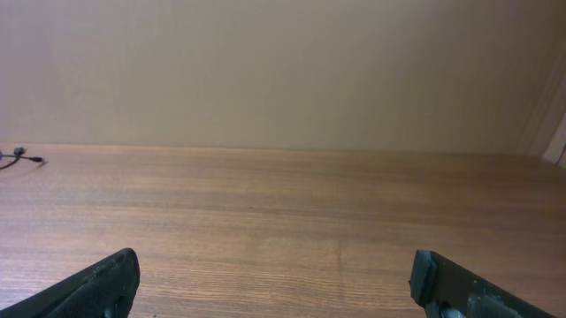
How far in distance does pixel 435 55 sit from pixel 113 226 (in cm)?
61.5

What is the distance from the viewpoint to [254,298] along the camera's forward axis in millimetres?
295

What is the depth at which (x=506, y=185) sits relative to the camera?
49.7 centimetres

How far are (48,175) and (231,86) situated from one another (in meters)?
0.38

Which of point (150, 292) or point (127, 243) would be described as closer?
point (150, 292)

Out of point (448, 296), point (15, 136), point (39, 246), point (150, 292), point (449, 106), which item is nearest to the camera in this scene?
point (448, 296)

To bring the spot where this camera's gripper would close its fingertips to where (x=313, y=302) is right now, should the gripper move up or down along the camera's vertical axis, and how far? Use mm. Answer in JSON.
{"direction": "down", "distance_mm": 112}

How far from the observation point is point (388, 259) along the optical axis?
1.129 ft

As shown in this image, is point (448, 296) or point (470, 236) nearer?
point (448, 296)

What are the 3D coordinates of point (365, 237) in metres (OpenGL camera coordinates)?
(0.114, -0.104, -0.379)

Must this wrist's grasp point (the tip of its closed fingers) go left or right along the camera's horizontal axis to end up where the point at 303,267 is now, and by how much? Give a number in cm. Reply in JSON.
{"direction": "right", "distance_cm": 2.8}

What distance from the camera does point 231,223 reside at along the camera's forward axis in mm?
404

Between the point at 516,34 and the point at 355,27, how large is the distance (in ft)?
0.96

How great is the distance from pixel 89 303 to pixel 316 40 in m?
0.55

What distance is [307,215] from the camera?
42.0cm

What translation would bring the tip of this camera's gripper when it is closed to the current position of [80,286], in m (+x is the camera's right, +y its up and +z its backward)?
(-0.046, 0.005, 0.029)

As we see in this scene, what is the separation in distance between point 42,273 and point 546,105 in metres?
0.87

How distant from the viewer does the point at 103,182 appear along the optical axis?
1.640 feet

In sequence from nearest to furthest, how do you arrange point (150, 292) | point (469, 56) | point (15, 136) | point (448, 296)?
point (448, 296)
point (150, 292)
point (469, 56)
point (15, 136)

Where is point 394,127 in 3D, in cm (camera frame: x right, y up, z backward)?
(24.2, 6.5, -60.3)

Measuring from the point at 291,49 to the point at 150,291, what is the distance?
0.45 m

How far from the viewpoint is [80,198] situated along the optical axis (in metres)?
0.45

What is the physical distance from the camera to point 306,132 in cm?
61.9

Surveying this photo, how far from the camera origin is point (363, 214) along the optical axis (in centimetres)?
42.3

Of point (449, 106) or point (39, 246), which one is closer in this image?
point (39, 246)

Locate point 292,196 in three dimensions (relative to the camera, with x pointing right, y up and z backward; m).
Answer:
(0.020, -0.062, -0.466)

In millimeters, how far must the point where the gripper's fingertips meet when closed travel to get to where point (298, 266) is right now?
256
